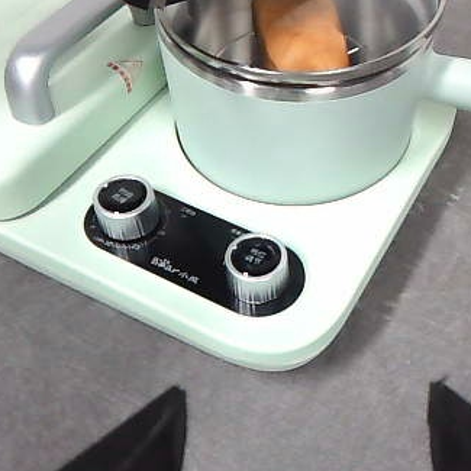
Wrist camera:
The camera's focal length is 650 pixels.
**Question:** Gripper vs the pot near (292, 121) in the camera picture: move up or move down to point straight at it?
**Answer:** Needs to go up.

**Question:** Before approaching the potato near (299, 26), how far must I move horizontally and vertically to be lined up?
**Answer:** 0.4 cm to the left and 5.7 cm up, then it's aligned.

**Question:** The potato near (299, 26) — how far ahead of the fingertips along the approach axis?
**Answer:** 27.2 cm ahead.

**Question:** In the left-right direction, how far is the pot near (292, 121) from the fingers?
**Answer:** 0.7 cm to the left to line up with the pot near (292, 121).

